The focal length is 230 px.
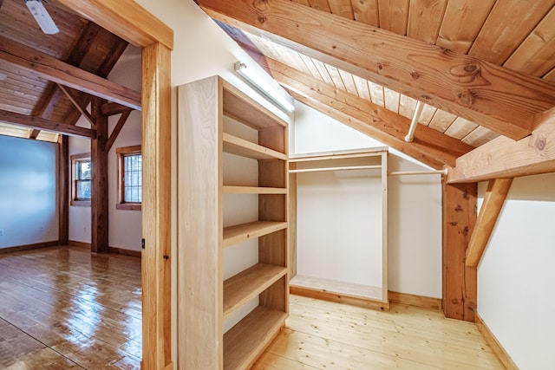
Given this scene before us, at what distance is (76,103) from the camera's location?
471 cm

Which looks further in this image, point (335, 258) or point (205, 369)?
point (335, 258)

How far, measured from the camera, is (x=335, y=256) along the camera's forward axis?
3.04 m

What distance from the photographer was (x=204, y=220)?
1.31m

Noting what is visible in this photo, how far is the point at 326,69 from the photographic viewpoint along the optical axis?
6.14 ft

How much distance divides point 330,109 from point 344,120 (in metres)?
0.29

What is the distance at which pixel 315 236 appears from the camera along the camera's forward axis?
3.17 m

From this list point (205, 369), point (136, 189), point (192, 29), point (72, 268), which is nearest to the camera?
point (205, 369)

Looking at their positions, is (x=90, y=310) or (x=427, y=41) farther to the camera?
(x=90, y=310)

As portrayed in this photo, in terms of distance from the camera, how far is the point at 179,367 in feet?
4.59

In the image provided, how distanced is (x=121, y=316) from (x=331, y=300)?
7.51 feet

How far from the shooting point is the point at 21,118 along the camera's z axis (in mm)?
3840

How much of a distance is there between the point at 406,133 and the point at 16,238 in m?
7.70

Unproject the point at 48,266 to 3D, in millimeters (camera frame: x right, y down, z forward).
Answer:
(-3947, 1408, 3900)

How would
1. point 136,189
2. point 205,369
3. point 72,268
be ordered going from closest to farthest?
point 205,369, point 72,268, point 136,189

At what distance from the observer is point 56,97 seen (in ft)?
16.4

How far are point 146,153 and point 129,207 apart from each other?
4004 millimetres

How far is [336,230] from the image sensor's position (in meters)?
3.04

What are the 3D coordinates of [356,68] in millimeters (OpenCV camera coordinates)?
(382, -560, 1088)

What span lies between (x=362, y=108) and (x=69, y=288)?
4.22m

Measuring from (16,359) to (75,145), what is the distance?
5533 mm

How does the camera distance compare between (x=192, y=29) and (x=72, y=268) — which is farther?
(x=72, y=268)

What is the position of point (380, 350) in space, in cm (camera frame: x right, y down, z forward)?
(85, 137, 186)
